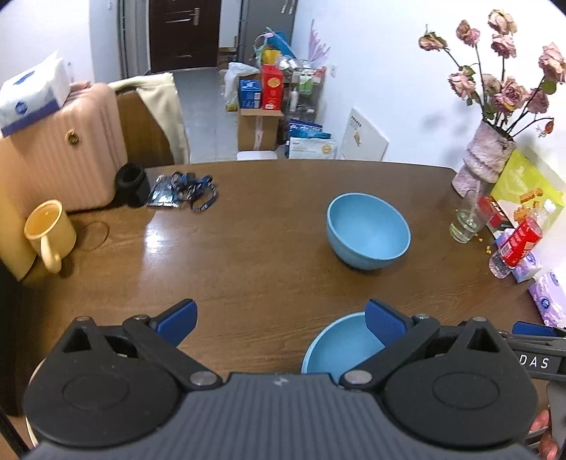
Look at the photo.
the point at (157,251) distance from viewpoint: 41.6 cm.
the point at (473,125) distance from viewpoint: 65.6 cm.
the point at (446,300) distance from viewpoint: 41.5 cm.
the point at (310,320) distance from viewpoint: 37.1 cm.
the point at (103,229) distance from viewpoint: 42.6 cm.
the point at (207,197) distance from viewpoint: 51.4 cm.
